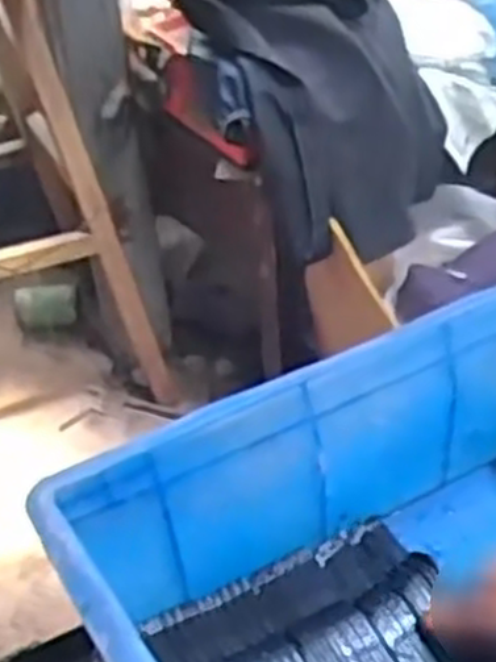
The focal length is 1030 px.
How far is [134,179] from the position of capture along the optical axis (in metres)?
1.742

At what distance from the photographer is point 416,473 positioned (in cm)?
65.7

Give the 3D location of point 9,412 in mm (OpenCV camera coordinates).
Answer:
(-420, 150, 1887)

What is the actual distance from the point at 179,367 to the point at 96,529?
138.2cm

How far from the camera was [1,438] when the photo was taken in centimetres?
181.7

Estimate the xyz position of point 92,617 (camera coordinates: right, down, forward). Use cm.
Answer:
(-7.0, 12.9, 46.0)

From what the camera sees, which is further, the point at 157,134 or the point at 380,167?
the point at 157,134

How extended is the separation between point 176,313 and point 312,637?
1.459m

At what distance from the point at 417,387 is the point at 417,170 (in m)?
0.962

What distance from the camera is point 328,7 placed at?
4.818 feet

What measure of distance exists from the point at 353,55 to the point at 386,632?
1021mm

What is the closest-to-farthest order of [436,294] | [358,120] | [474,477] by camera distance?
1. [474,477]
2. [358,120]
3. [436,294]

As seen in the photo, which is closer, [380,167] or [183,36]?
[380,167]

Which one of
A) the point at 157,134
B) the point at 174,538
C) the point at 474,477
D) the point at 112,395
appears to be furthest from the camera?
the point at 112,395

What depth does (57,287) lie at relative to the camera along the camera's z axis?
2040 millimetres

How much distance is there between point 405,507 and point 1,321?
144.3 centimetres

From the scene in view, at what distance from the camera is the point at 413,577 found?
0.602 meters

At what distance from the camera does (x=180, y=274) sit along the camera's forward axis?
7.267 feet

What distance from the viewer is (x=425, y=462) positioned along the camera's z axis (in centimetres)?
65.6

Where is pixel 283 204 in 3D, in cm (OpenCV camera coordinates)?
(5.3, -17.4, 150.6)

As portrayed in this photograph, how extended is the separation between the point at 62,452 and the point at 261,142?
26.73 inches

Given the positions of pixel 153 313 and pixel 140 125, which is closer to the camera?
pixel 140 125

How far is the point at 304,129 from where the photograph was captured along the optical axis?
1.419 metres
